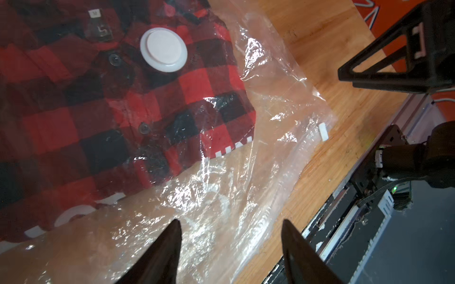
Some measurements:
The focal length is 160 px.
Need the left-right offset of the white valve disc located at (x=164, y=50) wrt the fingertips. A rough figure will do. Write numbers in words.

left: eight centimetres

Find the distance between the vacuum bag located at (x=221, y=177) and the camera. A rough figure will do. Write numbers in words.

twenty-three centimetres

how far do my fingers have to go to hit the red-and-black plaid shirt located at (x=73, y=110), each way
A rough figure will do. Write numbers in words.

left: sixteen centimetres, up: four centimetres and forward: nine centimetres

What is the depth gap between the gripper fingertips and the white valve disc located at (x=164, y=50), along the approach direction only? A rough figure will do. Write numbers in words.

fourteen centimetres

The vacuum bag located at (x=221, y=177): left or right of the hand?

left

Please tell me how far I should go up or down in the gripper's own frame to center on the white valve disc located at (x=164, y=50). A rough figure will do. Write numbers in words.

up: nine centimetres

